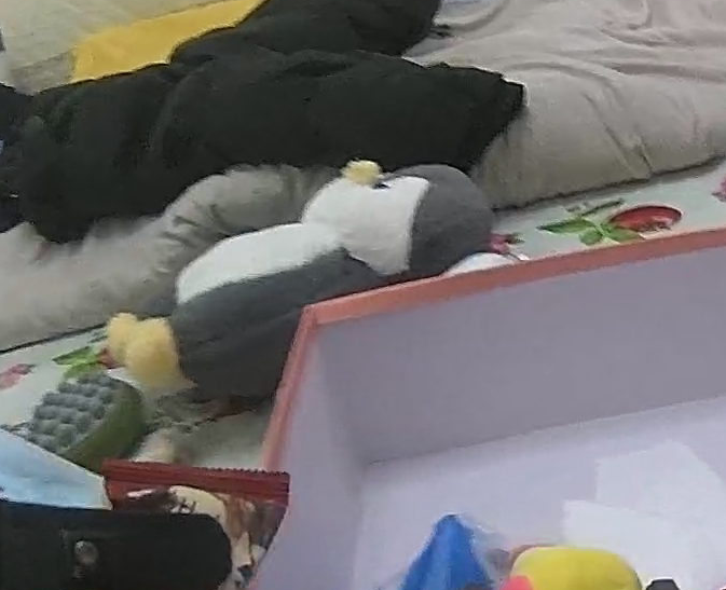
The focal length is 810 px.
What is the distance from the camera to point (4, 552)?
12.7 cm

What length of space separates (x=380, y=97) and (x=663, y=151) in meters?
0.29

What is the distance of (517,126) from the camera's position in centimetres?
76.5

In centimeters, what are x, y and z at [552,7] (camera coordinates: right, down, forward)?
(26.3, -44.0, 113.2)

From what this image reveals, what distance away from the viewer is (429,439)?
1.639 feet

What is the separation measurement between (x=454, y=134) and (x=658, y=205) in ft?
0.68

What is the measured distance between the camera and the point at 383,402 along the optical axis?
0.49 m

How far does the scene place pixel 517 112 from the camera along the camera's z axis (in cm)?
76.2

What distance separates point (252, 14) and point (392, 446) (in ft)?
2.90

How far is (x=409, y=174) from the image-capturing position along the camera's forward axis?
66.6 cm

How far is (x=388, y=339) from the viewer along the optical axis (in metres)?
0.47

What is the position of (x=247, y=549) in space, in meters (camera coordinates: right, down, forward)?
(-0.030, 0.061, 0.192)

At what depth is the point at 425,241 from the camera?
61.7cm

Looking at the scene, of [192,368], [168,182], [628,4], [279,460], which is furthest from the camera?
[628,4]

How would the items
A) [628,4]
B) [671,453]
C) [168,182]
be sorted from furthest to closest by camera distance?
[628,4] → [168,182] → [671,453]

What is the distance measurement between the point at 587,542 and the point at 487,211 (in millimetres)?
329

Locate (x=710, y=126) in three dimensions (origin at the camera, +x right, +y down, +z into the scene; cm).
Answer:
(34.9, -18.5, 76.6)

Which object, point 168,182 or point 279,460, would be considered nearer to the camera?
point 279,460

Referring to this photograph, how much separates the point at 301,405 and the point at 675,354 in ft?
0.74

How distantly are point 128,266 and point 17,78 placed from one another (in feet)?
5.16

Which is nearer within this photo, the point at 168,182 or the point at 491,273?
the point at 491,273

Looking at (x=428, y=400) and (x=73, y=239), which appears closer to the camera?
(x=428, y=400)

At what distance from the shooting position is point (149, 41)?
1917mm
